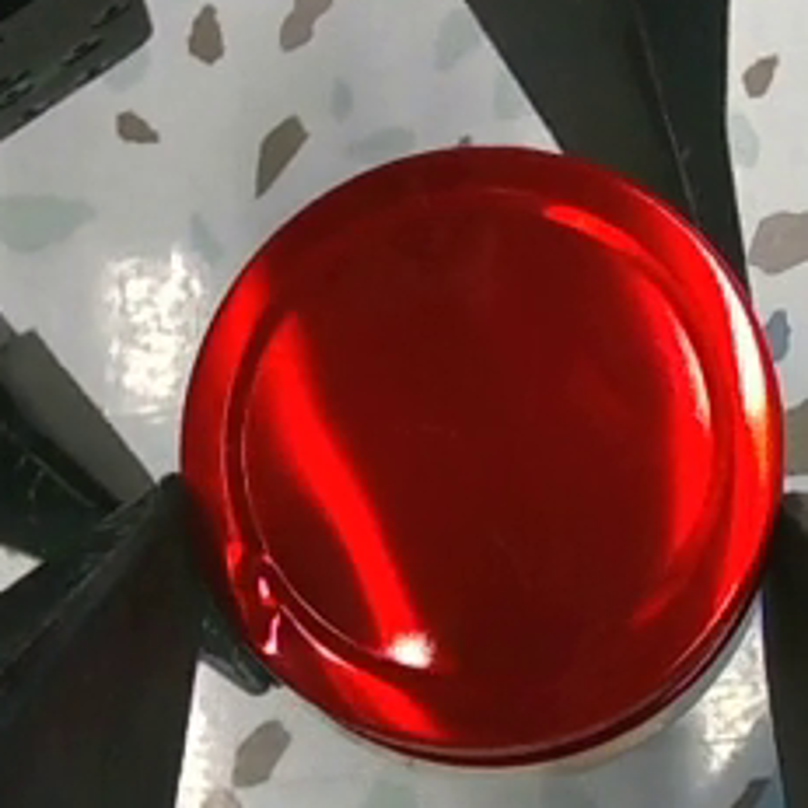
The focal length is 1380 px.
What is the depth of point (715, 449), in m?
0.137
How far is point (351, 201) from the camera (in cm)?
14.7
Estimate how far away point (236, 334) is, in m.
0.144
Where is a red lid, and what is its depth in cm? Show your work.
Position in the image: (484, 463)
Edges: (480, 148), (480, 760)
Size in the image = 760 − 148 = 612 px
Physical size ≈ 6.3 cm
Distance from the camera = focal length × physical size ÷ size in the image = 1380 × 6.3 ÷ 612 = 14.2 cm
